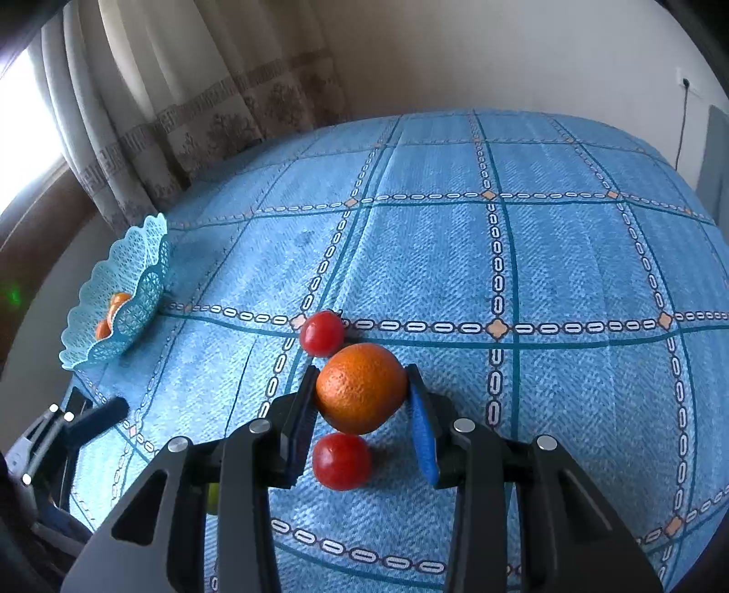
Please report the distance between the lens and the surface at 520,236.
Approximately 0.176 meters

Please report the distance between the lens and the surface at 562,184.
Approximately 0.192 meters

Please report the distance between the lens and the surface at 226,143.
Approximately 0.524 meters

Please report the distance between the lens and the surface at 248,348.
Approximately 0.184 meters

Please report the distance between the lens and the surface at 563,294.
Approximately 0.140 meters

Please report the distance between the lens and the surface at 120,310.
Approximately 0.166 meters

